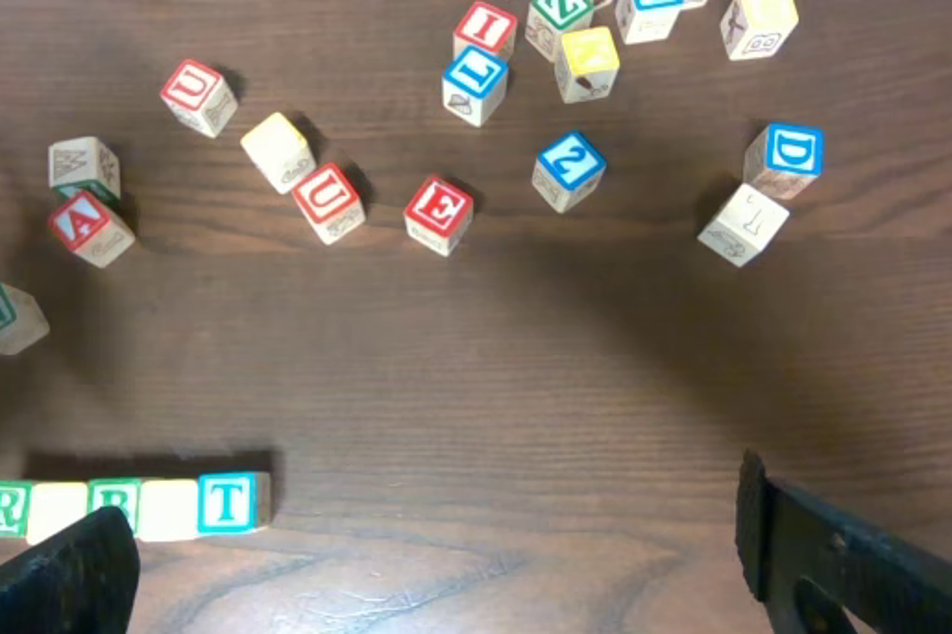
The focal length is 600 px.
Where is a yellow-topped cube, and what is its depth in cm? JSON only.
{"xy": [585, 67], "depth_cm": 36.2}
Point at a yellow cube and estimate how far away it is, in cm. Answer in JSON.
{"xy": [58, 498], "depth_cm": 31.3}
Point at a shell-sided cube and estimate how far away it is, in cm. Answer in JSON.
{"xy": [786, 154], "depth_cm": 34.1}
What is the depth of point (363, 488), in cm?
33.7
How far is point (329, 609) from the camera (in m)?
0.323
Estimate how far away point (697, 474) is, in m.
0.331
